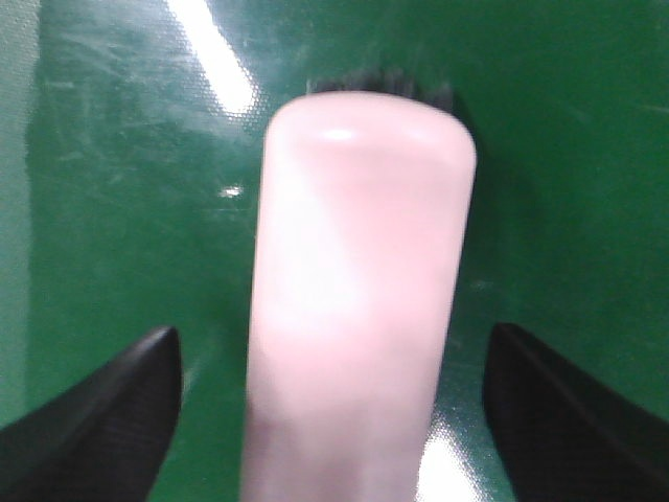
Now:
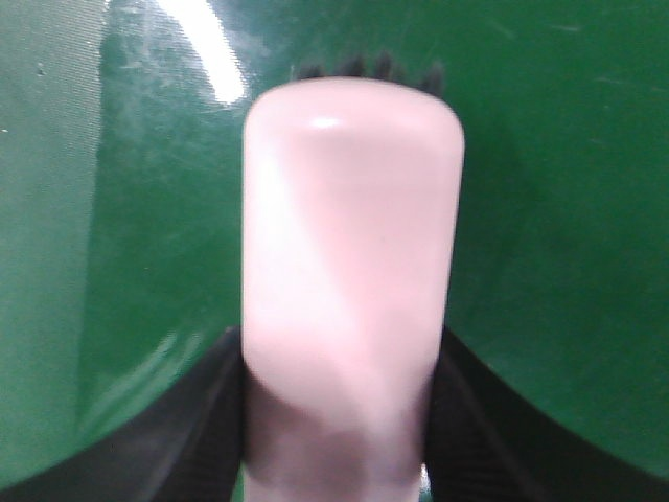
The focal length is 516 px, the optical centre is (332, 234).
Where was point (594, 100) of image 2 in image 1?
out of view
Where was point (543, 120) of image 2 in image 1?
[626, 227]
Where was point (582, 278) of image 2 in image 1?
out of view
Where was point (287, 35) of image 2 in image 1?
hidden
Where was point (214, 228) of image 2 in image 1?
[187, 353]
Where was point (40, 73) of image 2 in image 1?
out of view
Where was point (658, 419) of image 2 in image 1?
out of view
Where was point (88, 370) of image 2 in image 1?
out of view
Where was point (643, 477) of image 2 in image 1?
on the gripper
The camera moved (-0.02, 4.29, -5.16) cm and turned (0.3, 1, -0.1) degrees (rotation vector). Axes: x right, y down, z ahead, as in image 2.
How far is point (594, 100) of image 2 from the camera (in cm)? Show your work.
In image 1: out of view, so can't triangulate
Depth ~ 19.8 cm
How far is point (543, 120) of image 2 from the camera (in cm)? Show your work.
In image 1: (626, 227)
Lens distortion: small
With the camera's turn undone = (626, 227) rotated by (-0.3, -1, 0.1) degrees = (614, 230)
Parallax in y = 230 - 120 = 110 px
Pixels from centre = 230 - 234 = -4 px
Depth = (focal length * move down - pixels from centre * move ahead) / parallax = (516 * 4.29 - (-4) * (-5.16)) / 110 = (2213.64 - 20.64) / 110 = 2193 / 110 = 19.9 cm
